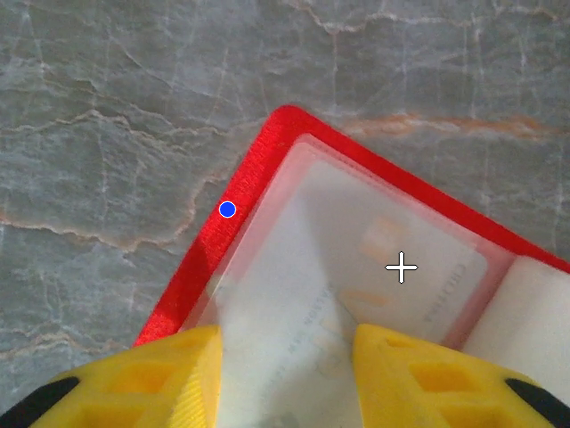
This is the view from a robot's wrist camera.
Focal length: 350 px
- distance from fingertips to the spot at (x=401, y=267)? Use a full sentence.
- The separation between the fingertips and the spot at (x=401, y=267) measures 1.4 in.
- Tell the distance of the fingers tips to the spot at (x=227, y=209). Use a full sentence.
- The gap from the gripper tips to the spot at (x=227, y=209) is around 1.6 in.
